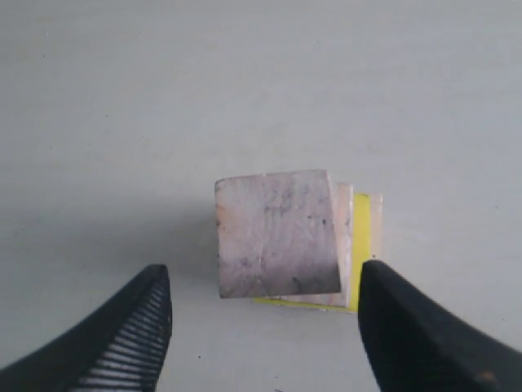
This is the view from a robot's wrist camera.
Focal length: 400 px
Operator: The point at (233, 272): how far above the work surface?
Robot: 22.6 centimeters
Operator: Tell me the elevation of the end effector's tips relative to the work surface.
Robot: 23.4 centimeters
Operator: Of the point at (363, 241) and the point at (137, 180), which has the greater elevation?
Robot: The point at (363, 241)
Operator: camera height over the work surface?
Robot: 35.6 centimeters
